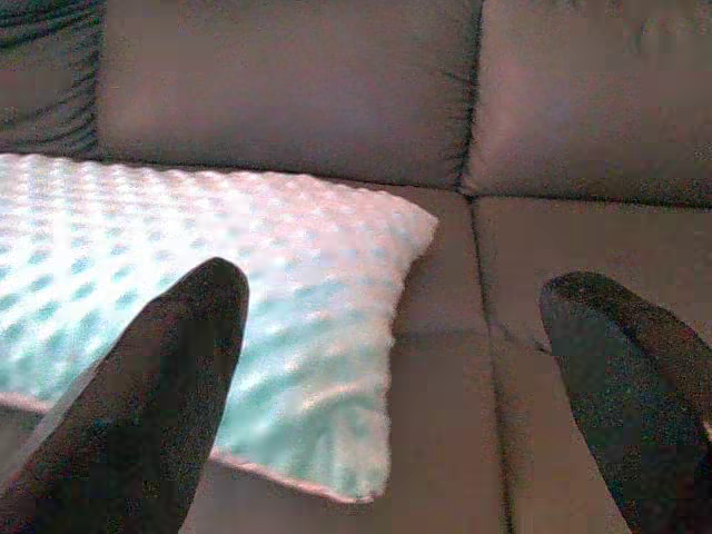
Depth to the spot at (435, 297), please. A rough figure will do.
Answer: 15 inches
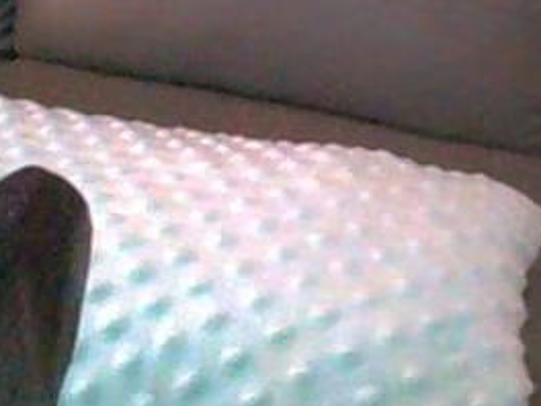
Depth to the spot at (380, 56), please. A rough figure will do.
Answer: 27 inches
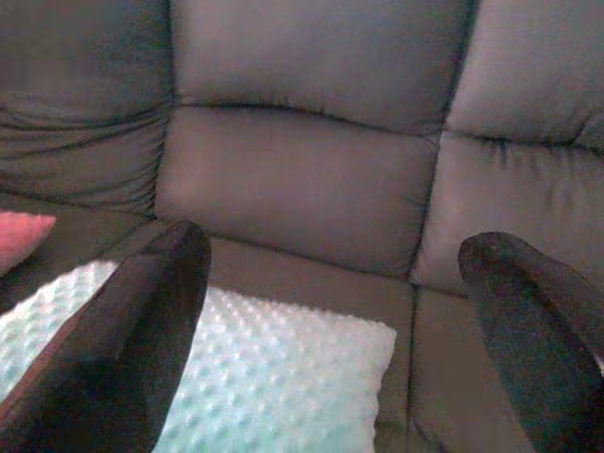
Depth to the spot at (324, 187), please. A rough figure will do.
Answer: 26 inches
